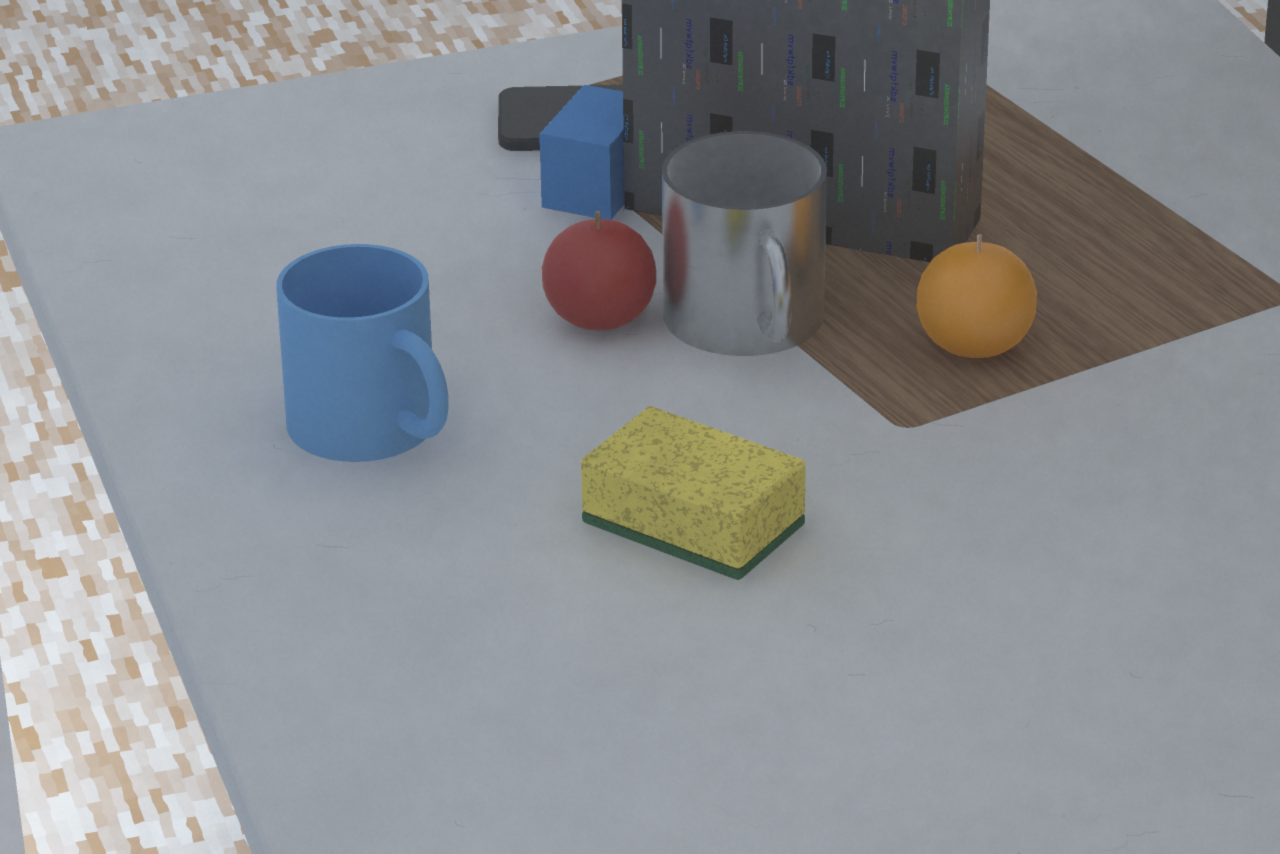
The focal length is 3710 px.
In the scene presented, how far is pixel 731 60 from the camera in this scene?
6.822ft

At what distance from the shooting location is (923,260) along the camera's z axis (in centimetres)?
210.2

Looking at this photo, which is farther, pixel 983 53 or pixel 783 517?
pixel 983 53

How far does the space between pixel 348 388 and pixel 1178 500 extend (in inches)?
16.90

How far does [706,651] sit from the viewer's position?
1788 millimetres

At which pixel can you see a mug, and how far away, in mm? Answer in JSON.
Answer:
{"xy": [743, 242], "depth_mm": 1980}

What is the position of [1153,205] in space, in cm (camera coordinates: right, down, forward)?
(29.8, -12.9, 215.5)

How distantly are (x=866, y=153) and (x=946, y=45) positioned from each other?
87mm

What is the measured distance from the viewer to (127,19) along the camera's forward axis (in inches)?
169.15

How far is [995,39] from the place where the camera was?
7.676 feet

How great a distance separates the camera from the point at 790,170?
2.043 meters

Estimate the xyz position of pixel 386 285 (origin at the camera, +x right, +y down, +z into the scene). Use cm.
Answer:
(-13.4, -7.5, 196.0)

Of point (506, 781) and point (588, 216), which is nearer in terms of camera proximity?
point (506, 781)

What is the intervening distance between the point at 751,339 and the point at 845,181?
0.440 ft

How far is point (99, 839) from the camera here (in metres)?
3.020

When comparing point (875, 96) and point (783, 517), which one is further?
point (875, 96)

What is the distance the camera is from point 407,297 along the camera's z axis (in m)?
1.955

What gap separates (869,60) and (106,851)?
1.238 m
